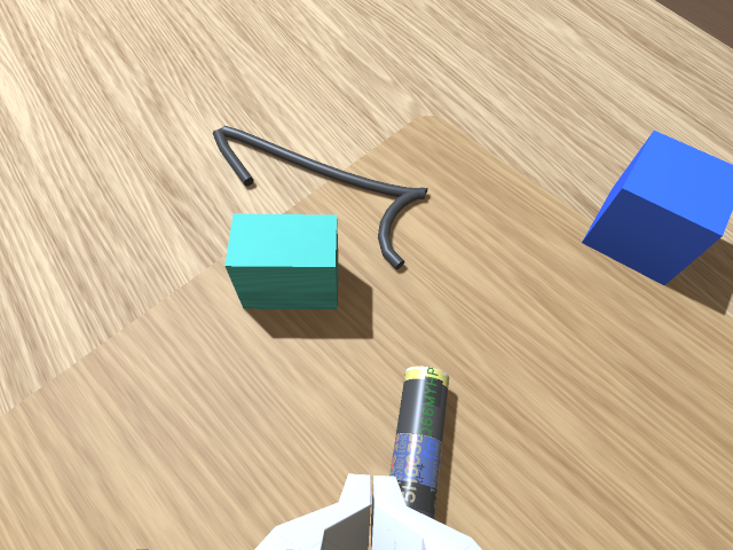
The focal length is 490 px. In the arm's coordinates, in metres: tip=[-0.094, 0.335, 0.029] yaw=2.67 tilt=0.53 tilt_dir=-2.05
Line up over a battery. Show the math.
Battery: at (420, 437)
Going straight down, the gripper lands at: (364, 515)
Error right in the picture ≈ 0.023 m
Error up in the picture ≈ 0.030 m
Picture right, in the arm's axes = (cos(yaw), sin(yaw)) = (cos(2.67), sin(2.67)) = (-0.891, 0.454)
Picture up, in the arm's axes = (-sin(yaw), cos(yaw)) = (-0.454, -0.891)
Move = error right × picture right + error up × picture up = 0.023 × (-0.891, 0.454) + 0.030 × (-0.454, -0.891) = (-0.034, -0.016) m
Goal = tip + move = (-0.094, 0.335) + (-0.034, -0.016) = (-0.128, 0.319) m
Distance to move = √((-0.034)² + (-0.016)²) = 0.038 m
Lined up already (within 0.02 m)? 0.038 ≥ 0.02, so no
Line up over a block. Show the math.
Block: at (284, 260)
Going straight down, the gripper lands at: (364, 515)
Error right in the picture ≈ -0.043 m
Error up in the picture ≈ 0.099 m
Picture right, in the arm's axes = (cos(yaw), sin(yaw)) = (cos(2.67), sin(2.67)) = (-0.891, 0.454)
Picture up, in the arm's axes = (-sin(yaw), cos(yaw)) = (-0.454, -0.891)
Move = error right × picture right + error up × picture up = -0.043 × (-0.891, 0.454) + 0.099 × (-0.454, -0.891) = (-0.007, -0.108) m
Goal = tip + move = (-0.094, 0.335) + (-0.007, -0.108) = (-0.101, 0.227) m
Distance to move = √((-0.007)² + (-0.108)²) = 0.108 m
Lined up already (within 0.02 m)? 0.108 ≥ 0.02, so no
